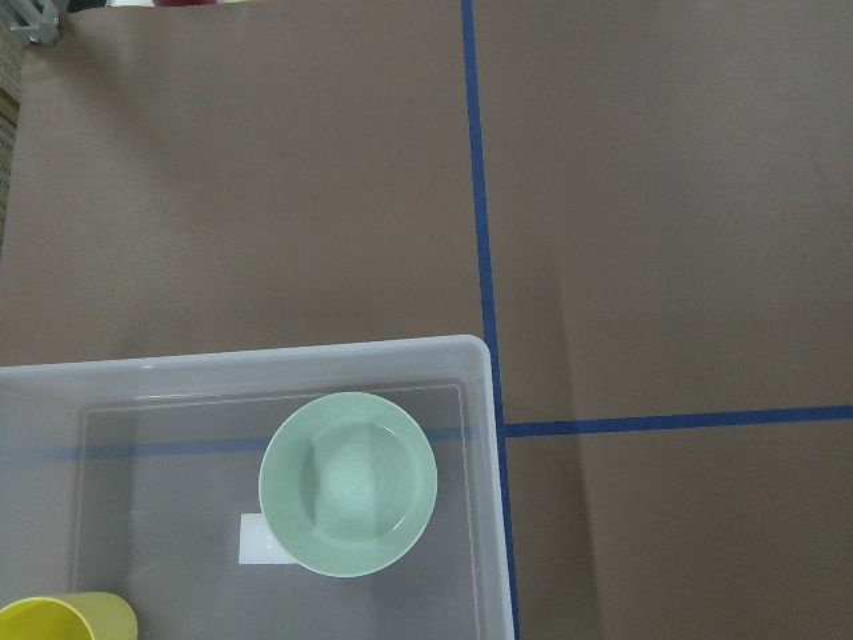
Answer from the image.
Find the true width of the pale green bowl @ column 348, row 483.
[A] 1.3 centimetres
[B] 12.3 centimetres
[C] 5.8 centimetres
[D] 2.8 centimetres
B
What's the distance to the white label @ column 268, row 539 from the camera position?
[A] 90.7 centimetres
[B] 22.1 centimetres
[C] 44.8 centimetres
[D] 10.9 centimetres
C
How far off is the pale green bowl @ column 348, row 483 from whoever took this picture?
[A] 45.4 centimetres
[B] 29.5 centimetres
A
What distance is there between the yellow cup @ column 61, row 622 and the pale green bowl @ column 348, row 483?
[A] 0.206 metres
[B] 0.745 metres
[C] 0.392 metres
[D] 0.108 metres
A
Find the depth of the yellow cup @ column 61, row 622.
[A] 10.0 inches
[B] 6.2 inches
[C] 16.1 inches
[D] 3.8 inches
C
